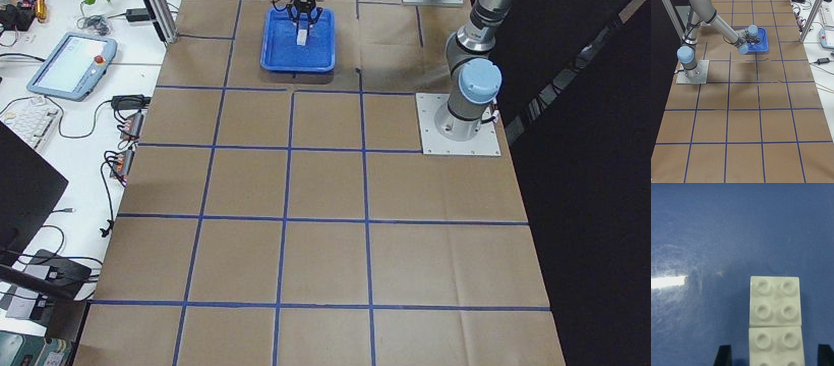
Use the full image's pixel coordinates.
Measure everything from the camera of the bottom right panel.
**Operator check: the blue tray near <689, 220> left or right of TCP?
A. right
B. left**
B

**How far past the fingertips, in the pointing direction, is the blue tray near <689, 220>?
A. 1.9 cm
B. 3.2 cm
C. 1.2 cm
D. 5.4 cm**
D

